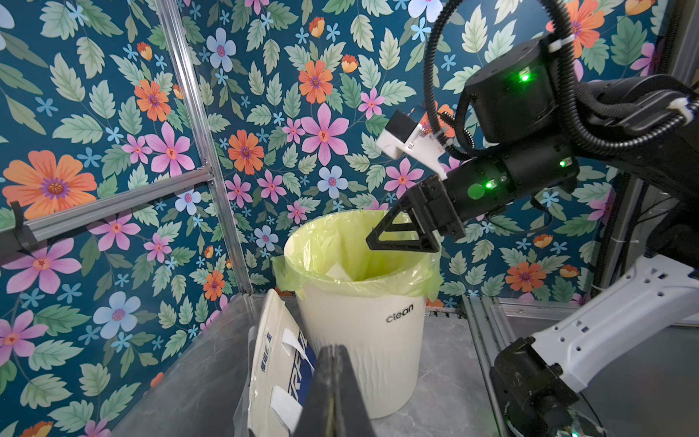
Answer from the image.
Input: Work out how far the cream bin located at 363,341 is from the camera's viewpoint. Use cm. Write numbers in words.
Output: Thirty-seven centimetres
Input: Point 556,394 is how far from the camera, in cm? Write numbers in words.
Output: Thirty-three centimetres
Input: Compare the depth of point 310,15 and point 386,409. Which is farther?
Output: Point 310,15
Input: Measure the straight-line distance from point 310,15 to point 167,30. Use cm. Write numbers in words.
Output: Thirty-seven centimetres
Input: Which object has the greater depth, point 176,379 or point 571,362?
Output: Point 176,379
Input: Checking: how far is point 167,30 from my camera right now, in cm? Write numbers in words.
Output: Sixty-two centimetres
